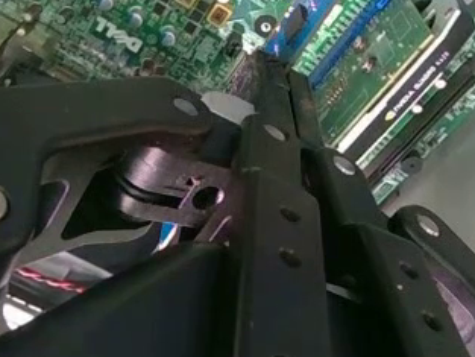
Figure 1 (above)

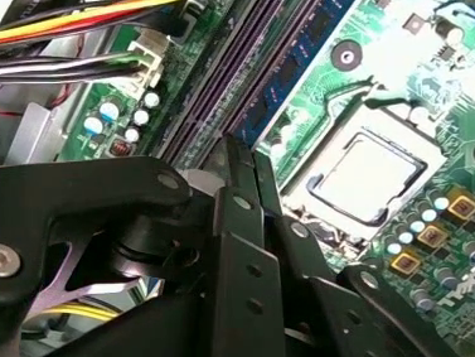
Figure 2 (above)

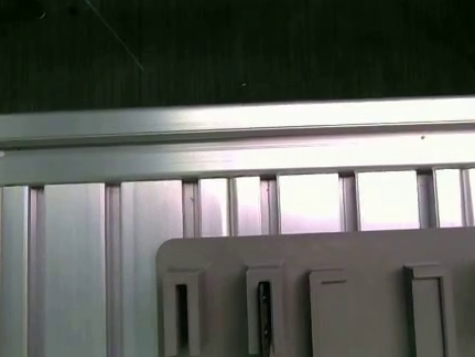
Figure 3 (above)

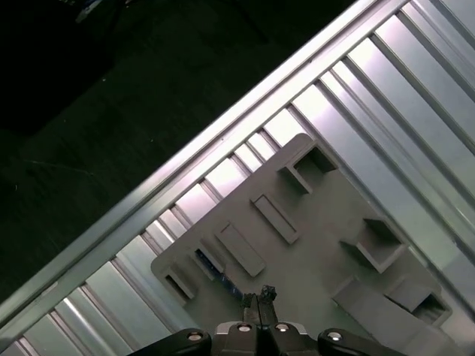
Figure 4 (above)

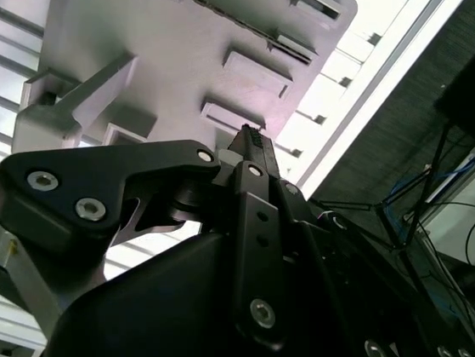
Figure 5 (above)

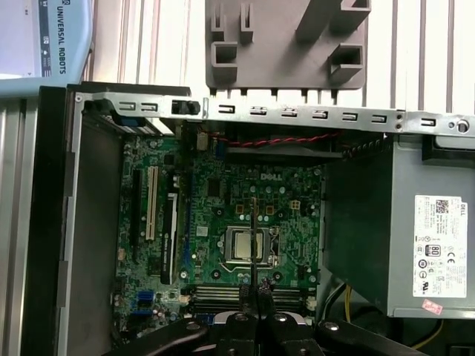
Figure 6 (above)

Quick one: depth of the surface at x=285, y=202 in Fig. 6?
361 mm.

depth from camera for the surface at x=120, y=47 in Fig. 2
189 mm.

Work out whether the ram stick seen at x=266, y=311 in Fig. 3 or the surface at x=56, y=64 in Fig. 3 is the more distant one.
The surface at x=56, y=64 in Fig. 3.

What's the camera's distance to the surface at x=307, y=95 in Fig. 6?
380 mm.

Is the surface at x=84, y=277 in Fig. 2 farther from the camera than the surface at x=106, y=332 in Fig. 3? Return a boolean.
False

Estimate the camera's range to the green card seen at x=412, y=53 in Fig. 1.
233 mm.

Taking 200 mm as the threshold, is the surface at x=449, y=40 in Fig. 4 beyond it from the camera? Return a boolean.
True

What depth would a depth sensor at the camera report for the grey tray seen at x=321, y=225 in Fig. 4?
295 mm.

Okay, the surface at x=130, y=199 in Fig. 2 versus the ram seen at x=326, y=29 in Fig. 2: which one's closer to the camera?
The surface at x=130, y=199 in Fig. 2.

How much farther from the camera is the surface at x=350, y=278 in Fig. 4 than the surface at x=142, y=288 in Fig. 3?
75 mm.

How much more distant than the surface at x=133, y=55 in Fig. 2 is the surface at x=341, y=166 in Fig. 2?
45 mm.

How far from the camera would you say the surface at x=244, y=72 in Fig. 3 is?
1052 mm.

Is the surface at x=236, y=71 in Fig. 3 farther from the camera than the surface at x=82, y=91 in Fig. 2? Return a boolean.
True

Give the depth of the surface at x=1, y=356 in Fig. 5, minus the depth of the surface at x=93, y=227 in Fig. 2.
761 mm.

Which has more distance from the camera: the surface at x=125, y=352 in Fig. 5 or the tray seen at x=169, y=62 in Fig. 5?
The tray seen at x=169, y=62 in Fig. 5.

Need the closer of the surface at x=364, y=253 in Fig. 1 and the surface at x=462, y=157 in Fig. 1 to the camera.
The surface at x=364, y=253 in Fig. 1.

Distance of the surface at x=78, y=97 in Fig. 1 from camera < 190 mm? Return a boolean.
True

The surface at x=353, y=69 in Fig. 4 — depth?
315 mm.

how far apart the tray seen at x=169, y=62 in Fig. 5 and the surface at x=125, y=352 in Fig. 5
257 mm.

